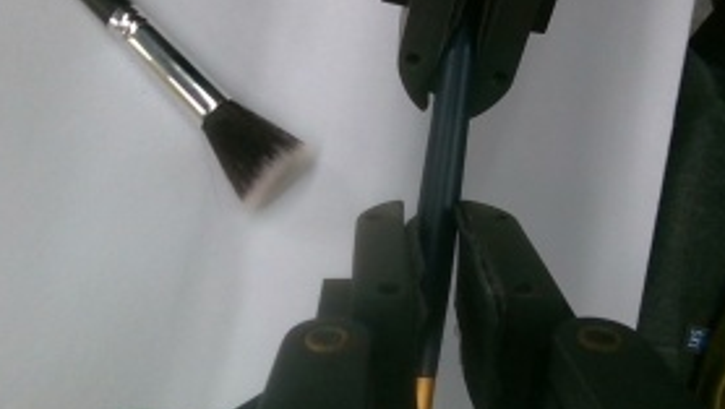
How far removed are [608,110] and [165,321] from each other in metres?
0.173

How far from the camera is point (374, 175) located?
0.630ft

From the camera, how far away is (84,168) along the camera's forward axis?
17.9 centimetres

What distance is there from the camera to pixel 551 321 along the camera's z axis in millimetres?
71

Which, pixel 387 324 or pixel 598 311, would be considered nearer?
pixel 387 324

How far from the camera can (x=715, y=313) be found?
0.273m

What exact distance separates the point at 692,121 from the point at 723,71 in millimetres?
51

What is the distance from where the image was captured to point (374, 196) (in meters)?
0.190

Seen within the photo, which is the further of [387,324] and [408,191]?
[408,191]

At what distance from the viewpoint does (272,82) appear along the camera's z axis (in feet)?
0.637

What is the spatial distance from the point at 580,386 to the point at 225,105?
14.7cm

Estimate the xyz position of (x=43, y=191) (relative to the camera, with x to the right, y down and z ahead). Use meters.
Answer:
(-0.098, -0.004, 0.176)

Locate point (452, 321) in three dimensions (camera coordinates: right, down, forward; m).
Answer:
(0.030, 0.039, 0.186)

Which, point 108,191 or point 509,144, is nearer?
point 108,191

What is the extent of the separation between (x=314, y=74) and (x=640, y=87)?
126mm

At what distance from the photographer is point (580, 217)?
0.200 metres

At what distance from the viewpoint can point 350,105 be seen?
0.197 m
